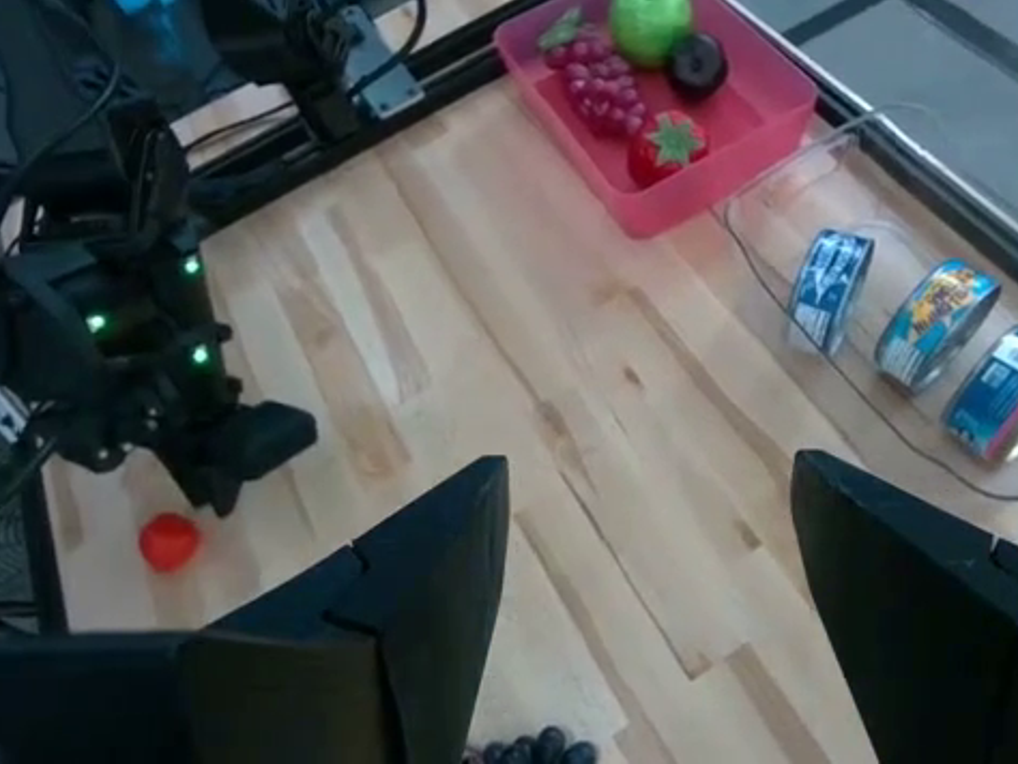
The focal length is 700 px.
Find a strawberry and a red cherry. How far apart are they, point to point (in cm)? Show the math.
Strawberry: at (666, 144), depth ≈ 55.4 cm
Red cherry: at (170, 544), depth ≈ 50.1 cm
Difference across the image ≈ 47.3 cm
Depth difference = 55.4 - 50.1 = 5.3 cm
Total distance = √(difference across the image² + depth difference²) = √(47.3² + 5.3²) = 47.6 cm
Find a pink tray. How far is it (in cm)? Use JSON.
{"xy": [744, 97], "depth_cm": 63.6}
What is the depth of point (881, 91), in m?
1.745
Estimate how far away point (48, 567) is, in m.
0.529
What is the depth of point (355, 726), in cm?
5.3
